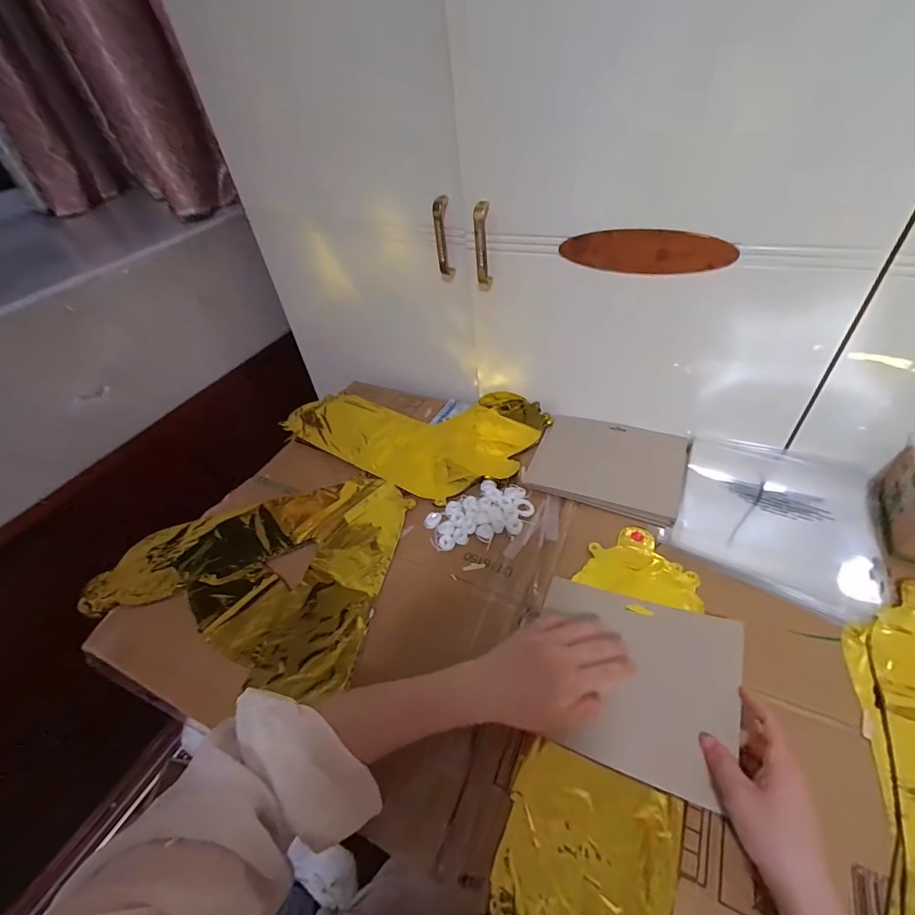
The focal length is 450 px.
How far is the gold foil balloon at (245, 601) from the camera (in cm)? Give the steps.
Endpoints: (84, 588), (349, 684)
Real size ~ 36.6 cm
Size in pixels = sqrt((349 - 84)**2 + (684 - 588)**2) = 282 px
Depth = focal length * real size / size in pixels = 450 * 36.6 / 282 = 58.4 cm
